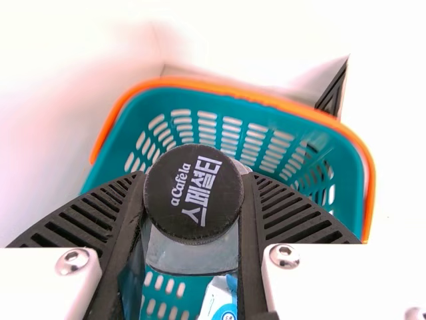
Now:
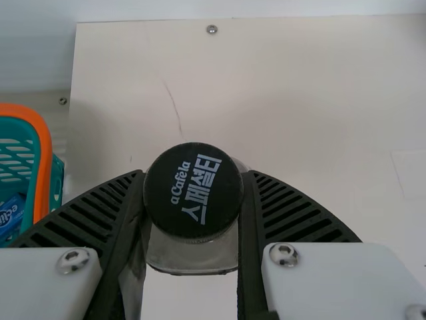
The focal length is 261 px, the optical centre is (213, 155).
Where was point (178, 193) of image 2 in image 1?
moved
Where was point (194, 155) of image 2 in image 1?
moved
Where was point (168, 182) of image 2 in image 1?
moved
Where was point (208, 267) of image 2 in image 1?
moved
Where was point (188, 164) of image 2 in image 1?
moved
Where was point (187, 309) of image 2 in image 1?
out of view
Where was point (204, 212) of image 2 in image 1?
moved
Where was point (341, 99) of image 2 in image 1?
out of view
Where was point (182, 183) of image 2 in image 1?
moved
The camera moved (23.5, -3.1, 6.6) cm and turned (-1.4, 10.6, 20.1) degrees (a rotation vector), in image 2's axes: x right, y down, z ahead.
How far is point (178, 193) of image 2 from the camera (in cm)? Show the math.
Same point in image 1: it moved, so can't triangulate
Estimated depth: about 9.9 cm
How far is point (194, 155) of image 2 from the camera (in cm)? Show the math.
Same point in image 1: it moved, so can't triangulate
Estimated depth: about 10.6 cm
